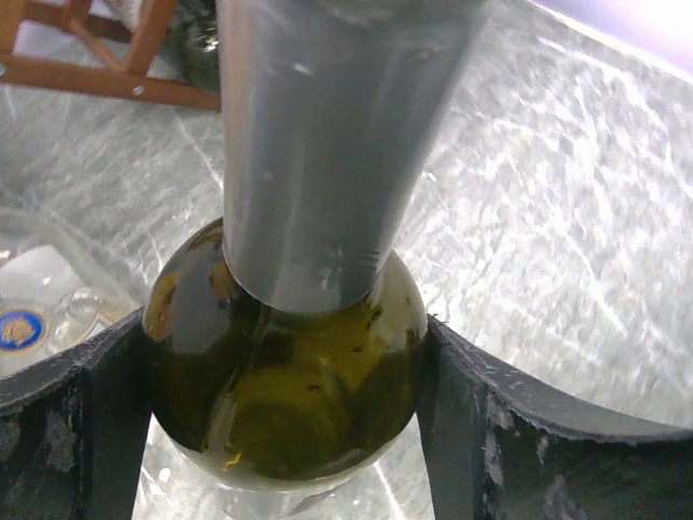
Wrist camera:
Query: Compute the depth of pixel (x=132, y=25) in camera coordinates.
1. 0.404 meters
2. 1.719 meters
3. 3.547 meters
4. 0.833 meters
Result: 1
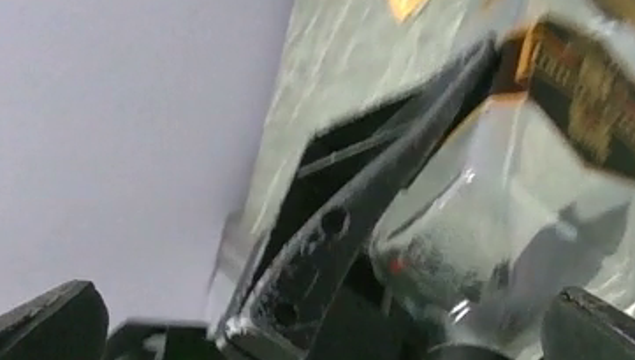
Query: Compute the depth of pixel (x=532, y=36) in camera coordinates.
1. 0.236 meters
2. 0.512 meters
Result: 1
